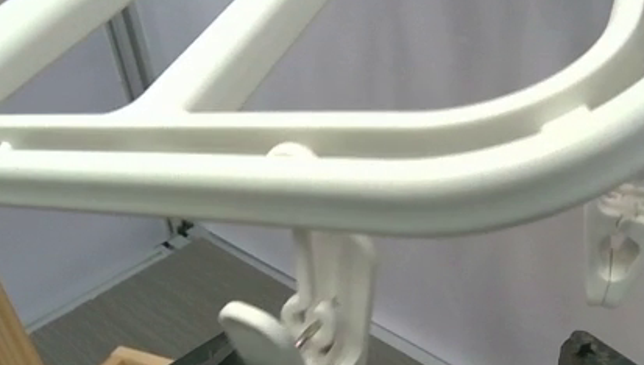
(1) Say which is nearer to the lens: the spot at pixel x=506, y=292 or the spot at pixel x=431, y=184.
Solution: The spot at pixel x=431, y=184.
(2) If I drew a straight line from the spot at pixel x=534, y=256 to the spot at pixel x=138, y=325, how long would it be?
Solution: 46.7 centimeters.
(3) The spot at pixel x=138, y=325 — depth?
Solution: 78.9 centimeters.
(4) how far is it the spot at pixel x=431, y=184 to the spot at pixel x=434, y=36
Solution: 45.6 centimeters.
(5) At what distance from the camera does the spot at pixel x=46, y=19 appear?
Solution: 21.0 centimeters.
